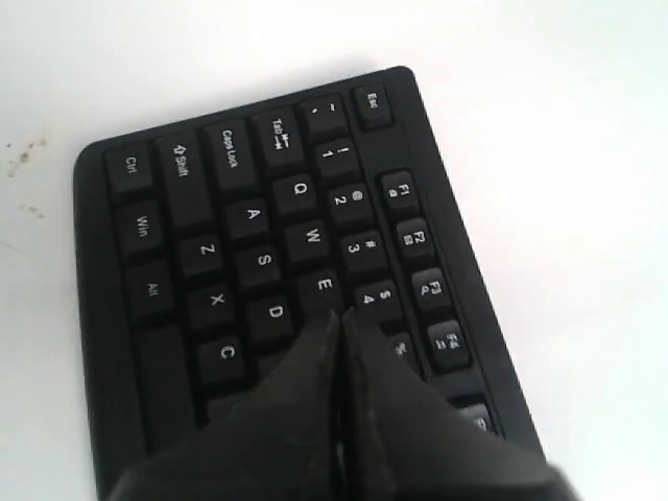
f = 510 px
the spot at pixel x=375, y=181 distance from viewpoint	19 cm.
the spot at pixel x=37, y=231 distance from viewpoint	21 cm.
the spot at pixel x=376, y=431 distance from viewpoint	7 cm.
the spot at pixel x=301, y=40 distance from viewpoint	23 cm.
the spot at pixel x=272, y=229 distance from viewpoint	19 cm.
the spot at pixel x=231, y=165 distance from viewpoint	19 cm.
